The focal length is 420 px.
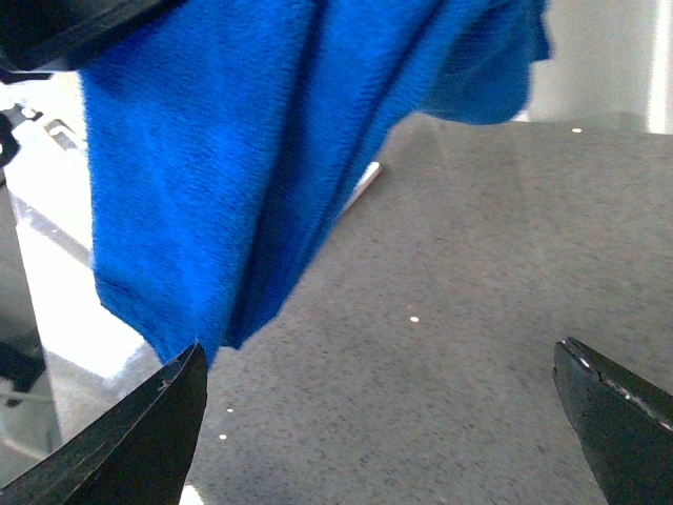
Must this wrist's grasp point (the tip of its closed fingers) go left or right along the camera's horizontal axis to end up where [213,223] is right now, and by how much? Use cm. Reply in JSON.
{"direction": "left", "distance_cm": 5.5}

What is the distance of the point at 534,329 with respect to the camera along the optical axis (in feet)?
1.16

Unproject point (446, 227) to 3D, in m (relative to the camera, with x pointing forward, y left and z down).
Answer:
(0.483, -0.126, -0.034)

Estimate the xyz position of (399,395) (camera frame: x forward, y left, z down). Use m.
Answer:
(0.370, -0.055, 0.122)

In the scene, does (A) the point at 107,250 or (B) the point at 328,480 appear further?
(B) the point at 328,480

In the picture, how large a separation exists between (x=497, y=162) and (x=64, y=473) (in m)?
0.54

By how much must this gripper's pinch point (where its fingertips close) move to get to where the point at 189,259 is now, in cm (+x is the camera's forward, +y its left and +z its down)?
(7.4, 6.9, -2.2)

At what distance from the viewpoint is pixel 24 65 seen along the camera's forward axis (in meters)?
0.13

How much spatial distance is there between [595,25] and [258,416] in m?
0.52

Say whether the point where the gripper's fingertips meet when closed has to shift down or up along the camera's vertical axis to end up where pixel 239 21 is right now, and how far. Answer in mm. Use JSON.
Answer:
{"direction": "up", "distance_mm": 94}

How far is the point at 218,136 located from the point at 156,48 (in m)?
0.04

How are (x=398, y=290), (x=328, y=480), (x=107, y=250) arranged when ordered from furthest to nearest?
(x=398, y=290) → (x=328, y=480) → (x=107, y=250)

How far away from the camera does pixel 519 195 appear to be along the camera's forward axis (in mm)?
464

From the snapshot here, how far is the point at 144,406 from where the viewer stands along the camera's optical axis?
0.246 ft

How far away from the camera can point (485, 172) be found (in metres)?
0.52

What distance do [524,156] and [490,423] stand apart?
0.33 metres

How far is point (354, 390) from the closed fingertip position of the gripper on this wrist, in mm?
310

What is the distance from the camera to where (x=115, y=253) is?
19.4 cm

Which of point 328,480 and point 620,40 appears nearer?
point 328,480

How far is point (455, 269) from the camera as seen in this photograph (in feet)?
1.43

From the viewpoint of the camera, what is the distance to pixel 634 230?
371mm

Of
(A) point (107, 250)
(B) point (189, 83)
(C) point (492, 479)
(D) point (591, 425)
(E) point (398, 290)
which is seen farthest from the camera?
(E) point (398, 290)

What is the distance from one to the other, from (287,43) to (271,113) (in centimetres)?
2.1

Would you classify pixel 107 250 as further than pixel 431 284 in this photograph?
No

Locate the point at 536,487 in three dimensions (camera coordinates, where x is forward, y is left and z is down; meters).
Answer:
(0.280, -0.135, 0.155)

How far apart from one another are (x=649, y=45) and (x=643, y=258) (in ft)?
0.67

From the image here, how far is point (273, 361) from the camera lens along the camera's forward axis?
1.504 feet
